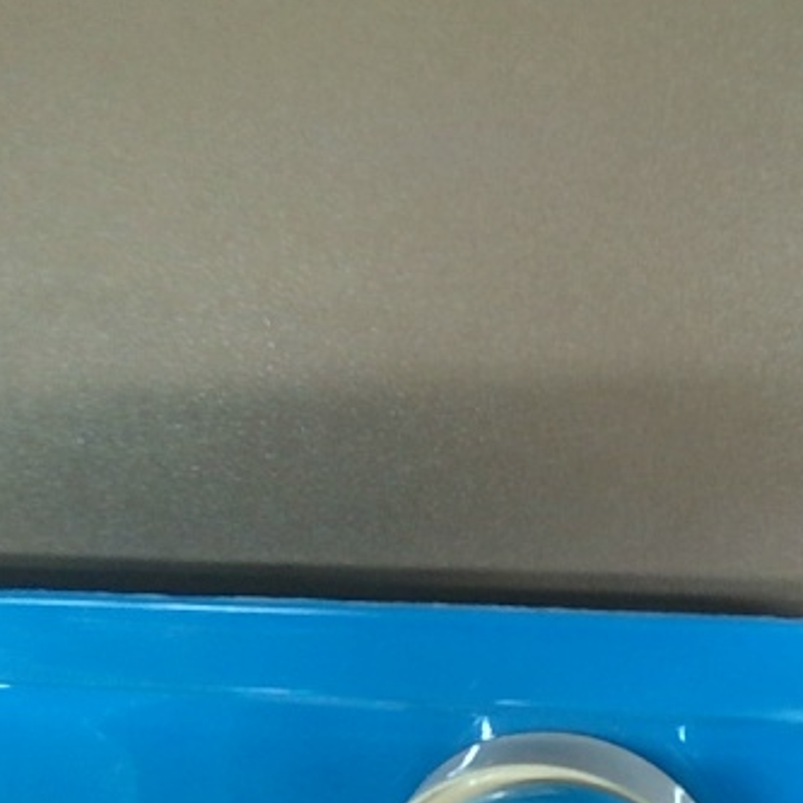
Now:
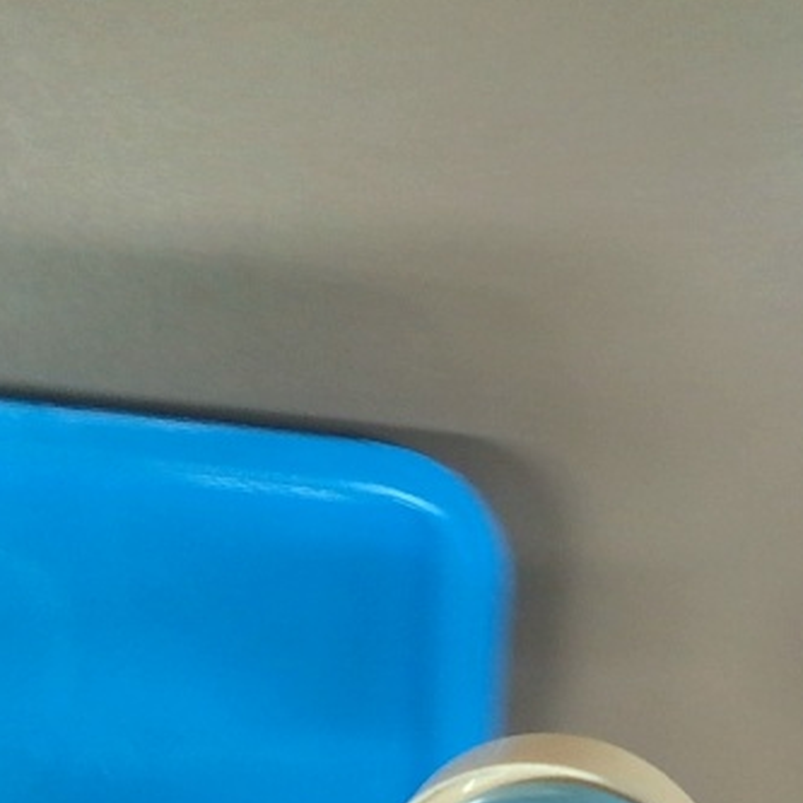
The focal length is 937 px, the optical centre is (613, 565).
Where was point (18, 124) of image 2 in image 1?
[99, 101]
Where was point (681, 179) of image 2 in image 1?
out of view
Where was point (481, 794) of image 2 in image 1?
moved
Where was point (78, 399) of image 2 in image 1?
[199, 584]
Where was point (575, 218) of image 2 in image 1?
out of view
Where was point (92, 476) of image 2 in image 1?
[224, 722]
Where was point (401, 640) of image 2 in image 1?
out of view
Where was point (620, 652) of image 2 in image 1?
out of view
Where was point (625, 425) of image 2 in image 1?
out of view
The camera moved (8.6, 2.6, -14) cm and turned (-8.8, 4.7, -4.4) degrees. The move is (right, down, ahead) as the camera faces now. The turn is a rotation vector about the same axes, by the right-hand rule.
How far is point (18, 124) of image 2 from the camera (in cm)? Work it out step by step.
In image 1: (99, 101)
Lens distortion: too large to triangulate
Depth: about 26.8 cm
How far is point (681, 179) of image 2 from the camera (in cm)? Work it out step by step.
In image 1: out of view, so can't triangulate
Depth: about 26.4 cm
